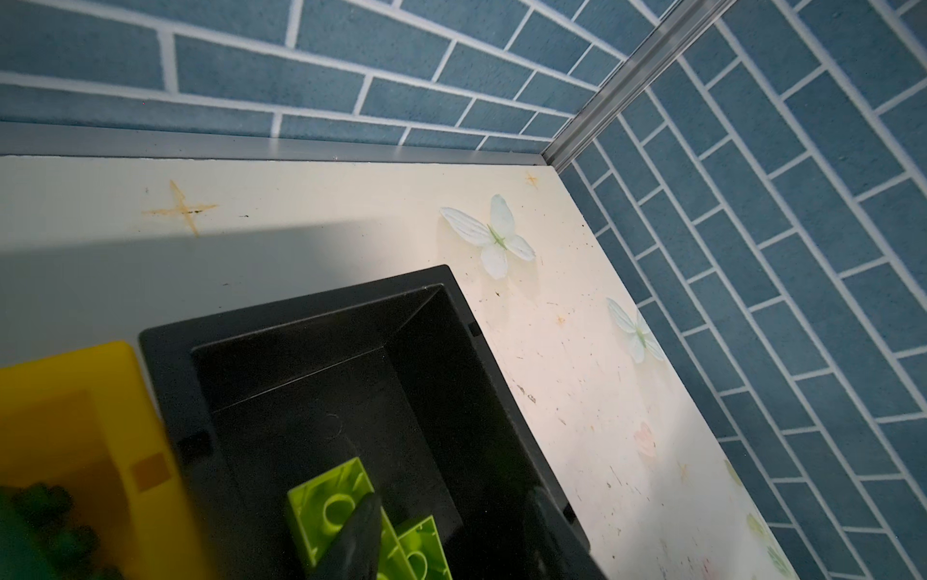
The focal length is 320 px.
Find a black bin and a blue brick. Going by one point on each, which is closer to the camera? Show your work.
Black bin: pixel (294, 385), depth ~ 17.7 cm
Blue brick: pixel (751, 355), depth ~ 43.0 cm
Comparison: 17.7 < 43.0
Closer: black bin
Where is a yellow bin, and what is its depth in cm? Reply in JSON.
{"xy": [133, 488], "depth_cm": 7.9}
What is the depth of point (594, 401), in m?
0.322
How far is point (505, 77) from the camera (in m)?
0.331
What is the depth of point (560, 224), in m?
0.425
